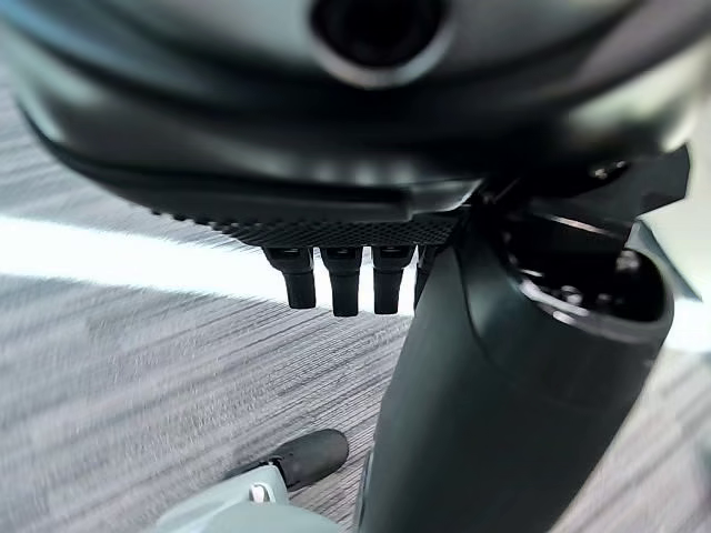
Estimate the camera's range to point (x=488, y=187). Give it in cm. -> 6.3 cm
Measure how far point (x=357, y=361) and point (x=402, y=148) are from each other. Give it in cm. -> 57.0 cm
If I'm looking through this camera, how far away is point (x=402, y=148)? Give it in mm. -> 54 mm
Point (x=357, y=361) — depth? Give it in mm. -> 599 mm
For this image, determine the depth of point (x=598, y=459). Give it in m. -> 0.062 m
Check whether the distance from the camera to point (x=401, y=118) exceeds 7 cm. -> No
